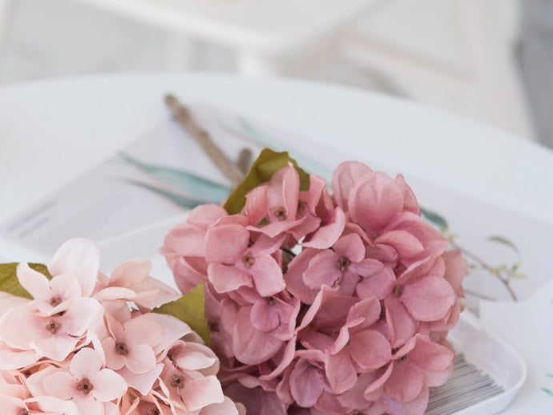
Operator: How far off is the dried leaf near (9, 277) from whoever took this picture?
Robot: Approximately 73.4 centimeters.
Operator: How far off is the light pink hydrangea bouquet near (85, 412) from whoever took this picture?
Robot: Approximately 68.2 centimeters.
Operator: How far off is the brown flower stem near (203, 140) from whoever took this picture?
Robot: Approximately 104.8 centimeters.
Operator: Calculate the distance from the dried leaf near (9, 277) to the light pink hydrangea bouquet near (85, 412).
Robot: Approximately 9.4 centimeters.
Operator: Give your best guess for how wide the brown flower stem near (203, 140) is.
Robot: Approximately 0.9 centimeters.
